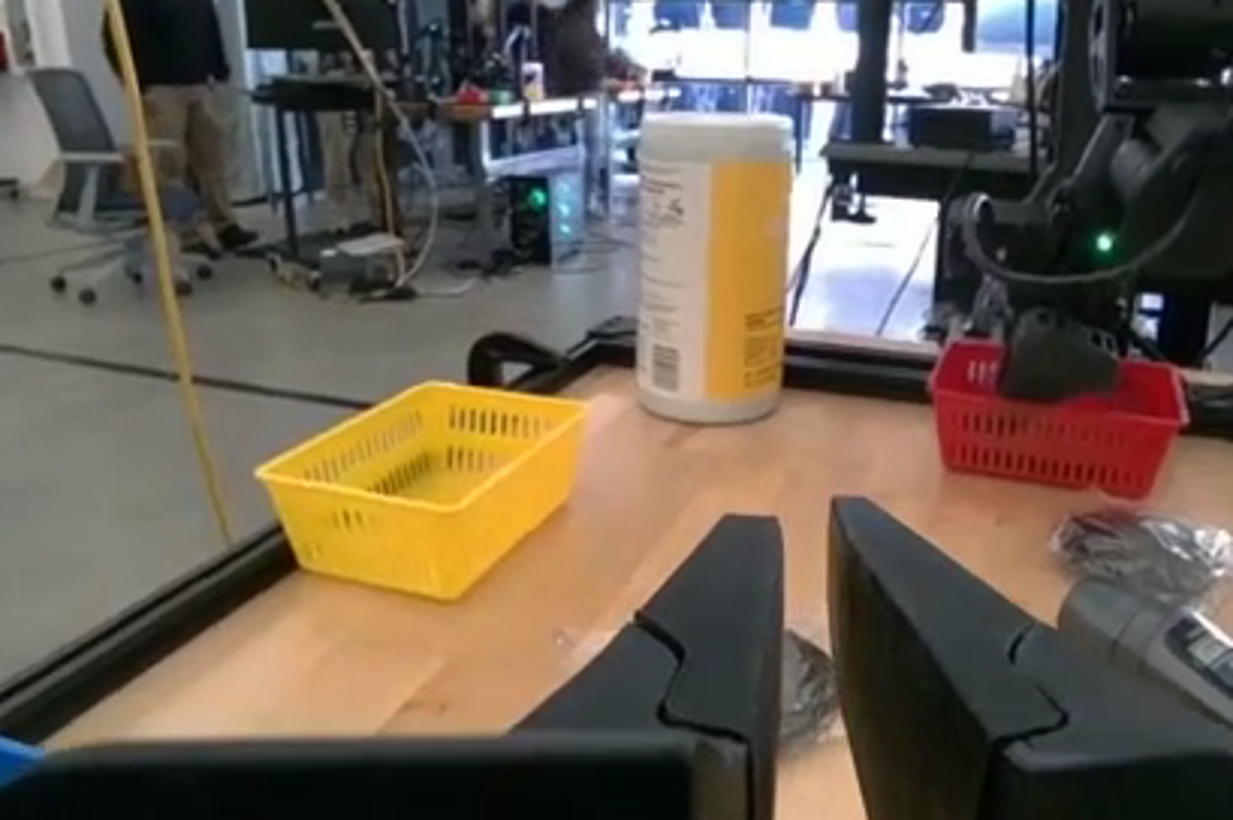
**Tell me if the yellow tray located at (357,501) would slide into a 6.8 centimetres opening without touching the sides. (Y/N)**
N

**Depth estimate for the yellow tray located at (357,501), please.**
I'd say 45.4 centimetres.

